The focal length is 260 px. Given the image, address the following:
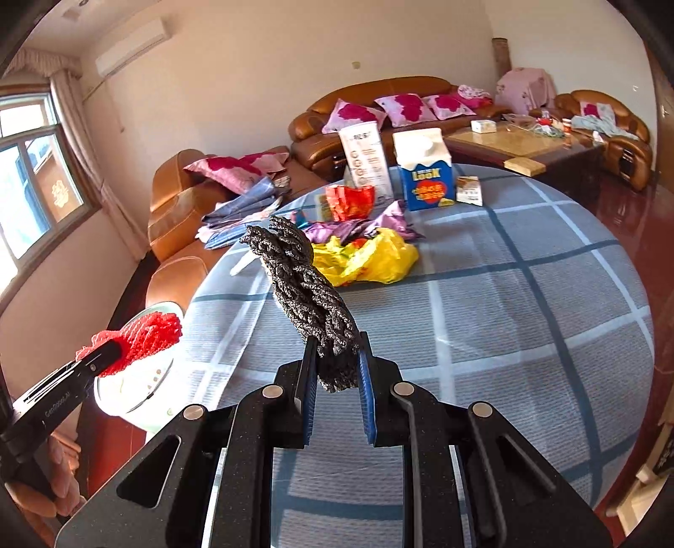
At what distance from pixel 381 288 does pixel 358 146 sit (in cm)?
20.6

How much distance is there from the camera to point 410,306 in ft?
0.75

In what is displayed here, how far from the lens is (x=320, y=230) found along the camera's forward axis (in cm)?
31.6

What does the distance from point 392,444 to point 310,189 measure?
1196 millimetres

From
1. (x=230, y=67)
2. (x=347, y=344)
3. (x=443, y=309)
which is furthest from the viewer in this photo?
(x=230, y=67)

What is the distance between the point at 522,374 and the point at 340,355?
14.1 centimetres

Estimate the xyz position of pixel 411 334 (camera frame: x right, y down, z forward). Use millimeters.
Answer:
(64, 48, 205)

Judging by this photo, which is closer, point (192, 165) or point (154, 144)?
point (192, 165)

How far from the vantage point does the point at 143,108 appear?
1633 millimetres

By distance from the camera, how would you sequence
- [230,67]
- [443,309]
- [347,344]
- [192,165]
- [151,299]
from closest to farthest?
1. [347,344]
2. [443,309]
3. [151,299]
4. [192,165]
5. [230,67]

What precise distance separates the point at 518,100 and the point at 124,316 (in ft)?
15.63

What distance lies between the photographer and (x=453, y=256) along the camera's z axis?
25.8 centimetres

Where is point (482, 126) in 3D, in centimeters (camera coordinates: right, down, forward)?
(85.7, -86.4, 113.3)

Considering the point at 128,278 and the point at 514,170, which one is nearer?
the point at 514,170

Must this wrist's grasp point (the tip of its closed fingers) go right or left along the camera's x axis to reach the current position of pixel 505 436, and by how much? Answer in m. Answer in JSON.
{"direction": "right", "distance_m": 0.046}

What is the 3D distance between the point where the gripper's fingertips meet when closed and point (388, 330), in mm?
98

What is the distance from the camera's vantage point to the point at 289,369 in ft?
0.30

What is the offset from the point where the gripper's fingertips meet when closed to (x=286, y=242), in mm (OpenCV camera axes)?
(-29, -57, 25)

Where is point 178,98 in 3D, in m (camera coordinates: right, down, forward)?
(-1.513, -1.744, 1.745)

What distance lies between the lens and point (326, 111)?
6.741ft

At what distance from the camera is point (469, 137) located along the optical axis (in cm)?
113.7

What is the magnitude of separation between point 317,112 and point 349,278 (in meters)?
2.40

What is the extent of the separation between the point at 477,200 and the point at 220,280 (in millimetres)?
374

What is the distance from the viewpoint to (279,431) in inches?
2.55

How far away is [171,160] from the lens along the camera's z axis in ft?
4.50

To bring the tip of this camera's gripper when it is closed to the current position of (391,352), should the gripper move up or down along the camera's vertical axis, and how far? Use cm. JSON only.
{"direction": "down", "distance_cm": 2.4}
